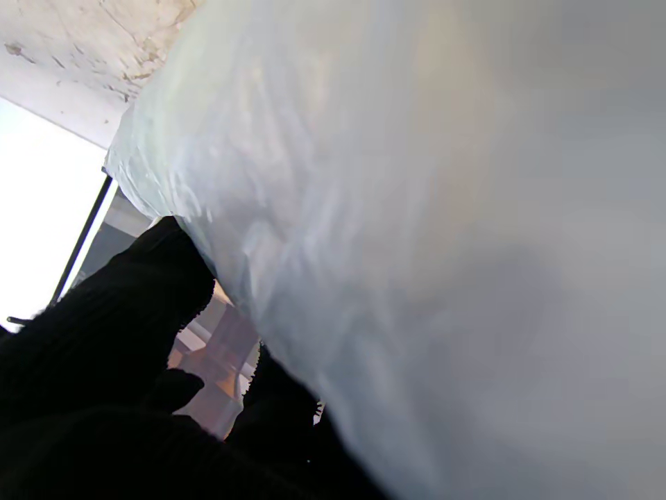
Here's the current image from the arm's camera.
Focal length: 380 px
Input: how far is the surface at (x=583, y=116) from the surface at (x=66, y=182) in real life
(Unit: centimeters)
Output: about 105.2 cm
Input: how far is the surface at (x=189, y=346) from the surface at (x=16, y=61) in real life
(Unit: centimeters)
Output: about 46.7 cm
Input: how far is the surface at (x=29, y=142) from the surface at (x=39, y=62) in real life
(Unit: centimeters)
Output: about 57.0 cm
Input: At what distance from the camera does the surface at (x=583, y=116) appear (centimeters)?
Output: about 5.2 cm
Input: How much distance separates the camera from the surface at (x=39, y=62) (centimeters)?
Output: about 34.3 cm
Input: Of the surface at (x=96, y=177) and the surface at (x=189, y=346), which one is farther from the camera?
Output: the surface at (x=96, y=177)
